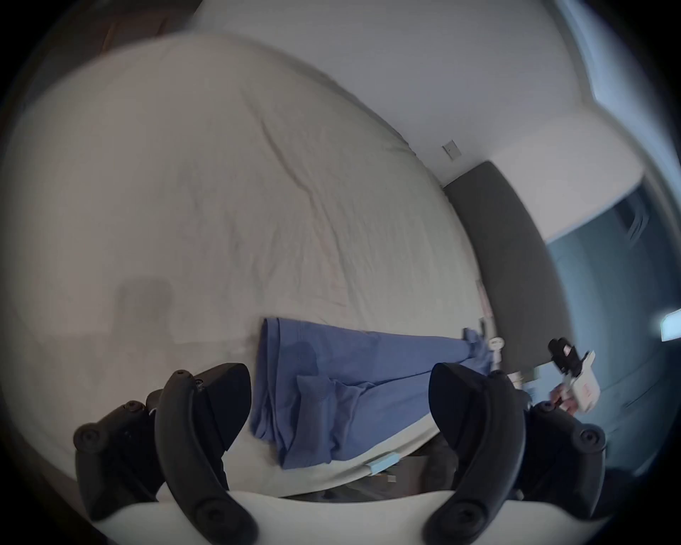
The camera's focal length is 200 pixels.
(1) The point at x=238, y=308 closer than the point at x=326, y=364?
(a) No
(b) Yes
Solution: (b) Yes
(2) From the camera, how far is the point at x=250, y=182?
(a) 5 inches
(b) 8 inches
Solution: (b) 8 inches
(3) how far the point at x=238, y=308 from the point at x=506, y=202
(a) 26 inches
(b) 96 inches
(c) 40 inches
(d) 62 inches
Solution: (d) 62 inches
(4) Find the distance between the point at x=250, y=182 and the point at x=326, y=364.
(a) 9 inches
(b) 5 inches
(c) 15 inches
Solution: (a) 9 inches
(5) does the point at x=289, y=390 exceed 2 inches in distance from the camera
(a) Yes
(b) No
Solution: (a) Yes
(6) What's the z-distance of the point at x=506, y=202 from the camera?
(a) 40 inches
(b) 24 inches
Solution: (a) 40 inches
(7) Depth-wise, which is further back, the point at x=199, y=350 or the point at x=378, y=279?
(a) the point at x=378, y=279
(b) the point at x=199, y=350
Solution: (a) the point at x=378, y=279
